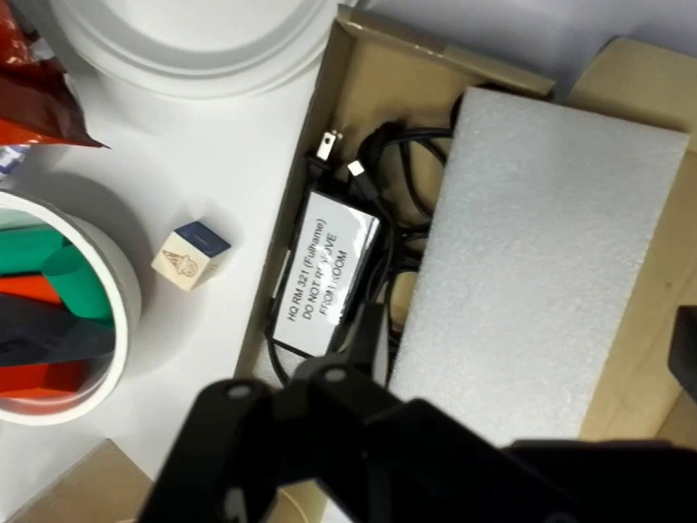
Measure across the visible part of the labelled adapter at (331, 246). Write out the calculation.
Real size ~ 4.6 cm
Opposite edges: (295, 238), (369, 255)
Size in the image = sqrt((369 - 295)**2 + (255 - 238)**2) = 76 px
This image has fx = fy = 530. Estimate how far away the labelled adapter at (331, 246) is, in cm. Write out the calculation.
Distance from the camera = focal length * real size / size in the image = 530 * 4.6 / 76 = 32.1 cm
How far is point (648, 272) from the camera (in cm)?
26.5
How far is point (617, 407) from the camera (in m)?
0.29
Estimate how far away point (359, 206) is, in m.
0.31
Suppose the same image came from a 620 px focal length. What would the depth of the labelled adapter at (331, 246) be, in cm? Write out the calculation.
Distance from the camera = focal length * real size / size in the image = 620 * 4.6 / 76 = 37.5 cm
